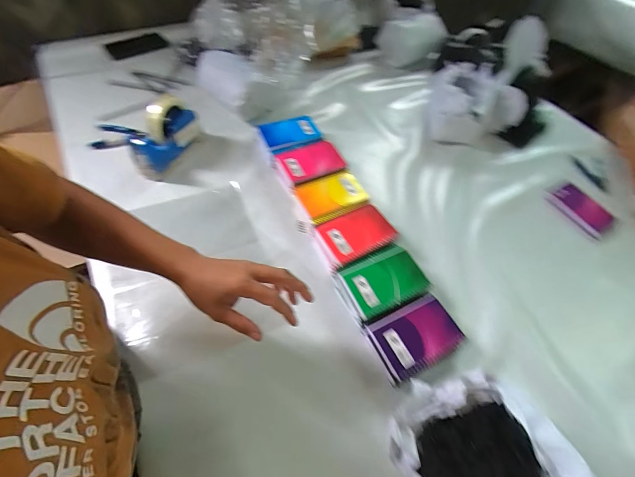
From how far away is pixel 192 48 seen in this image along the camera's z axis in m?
0.828

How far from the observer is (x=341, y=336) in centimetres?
49.7

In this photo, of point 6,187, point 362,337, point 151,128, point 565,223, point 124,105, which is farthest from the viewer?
point 124,105

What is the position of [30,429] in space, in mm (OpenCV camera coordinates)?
(-183, 122, 196)

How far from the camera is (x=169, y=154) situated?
25.14 inches

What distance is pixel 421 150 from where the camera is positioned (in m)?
0.756

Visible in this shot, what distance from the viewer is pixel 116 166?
68.2 cm

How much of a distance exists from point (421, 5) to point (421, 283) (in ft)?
3.153

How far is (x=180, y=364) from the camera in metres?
0.455

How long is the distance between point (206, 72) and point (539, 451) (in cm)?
96.2

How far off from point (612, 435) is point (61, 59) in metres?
1.421

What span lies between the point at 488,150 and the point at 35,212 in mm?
867

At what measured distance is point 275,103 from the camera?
2.616 ft

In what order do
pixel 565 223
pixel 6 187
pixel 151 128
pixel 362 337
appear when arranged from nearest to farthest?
pixel 6 187
pixel 362 337
pixel 151 128
pixel 565 223

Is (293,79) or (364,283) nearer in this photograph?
(364,283)

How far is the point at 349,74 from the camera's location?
911 millimetres

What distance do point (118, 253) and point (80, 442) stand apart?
0.195 metres

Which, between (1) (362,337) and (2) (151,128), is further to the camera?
(2) (151,128)

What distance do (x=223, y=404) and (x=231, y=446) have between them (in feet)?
0.174

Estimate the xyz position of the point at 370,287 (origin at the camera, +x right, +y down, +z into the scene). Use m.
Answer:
(0.085, 0.078, 0.493)

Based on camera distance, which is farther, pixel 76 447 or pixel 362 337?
pixel 362 337

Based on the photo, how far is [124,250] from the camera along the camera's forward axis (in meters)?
0.352

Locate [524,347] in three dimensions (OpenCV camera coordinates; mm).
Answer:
(370, 195, 551)
